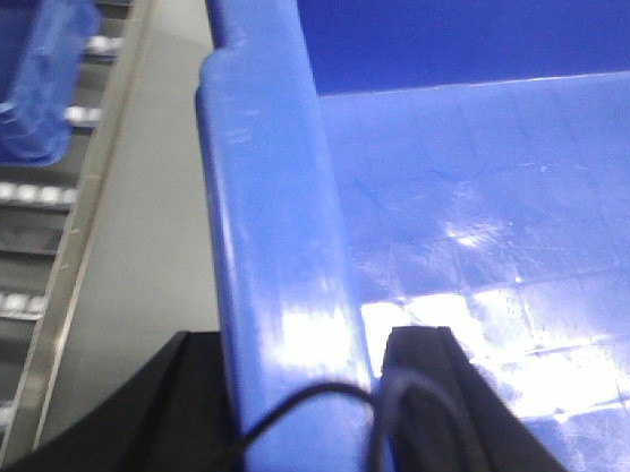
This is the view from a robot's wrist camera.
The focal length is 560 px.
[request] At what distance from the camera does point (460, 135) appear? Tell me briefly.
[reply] Judging by eye, point (460, 135) is 30.9 centimeters from the camera.
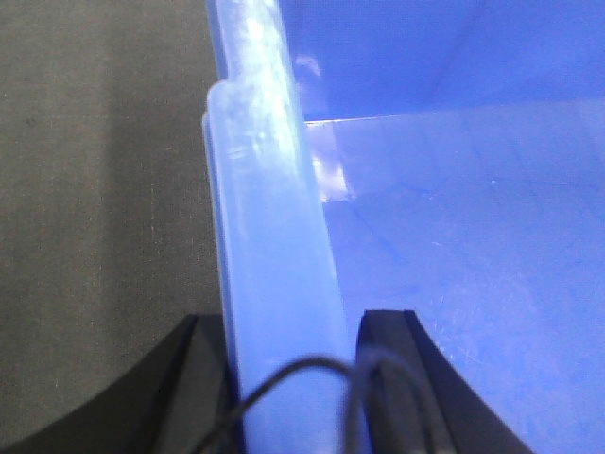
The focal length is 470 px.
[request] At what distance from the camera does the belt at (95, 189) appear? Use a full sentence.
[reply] Judging by eye, the belt at (95, 189) is 47.2 centimeters from the camera.
